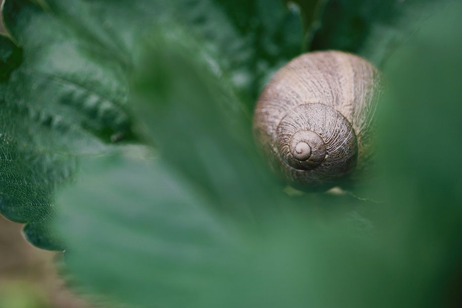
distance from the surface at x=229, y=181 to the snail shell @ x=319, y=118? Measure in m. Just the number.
0.07

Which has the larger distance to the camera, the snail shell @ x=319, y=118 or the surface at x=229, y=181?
snail shell @ x=319, y=118

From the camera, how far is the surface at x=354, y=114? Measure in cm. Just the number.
14

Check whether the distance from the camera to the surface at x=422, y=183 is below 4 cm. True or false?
false

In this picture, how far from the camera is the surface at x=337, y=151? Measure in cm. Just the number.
14

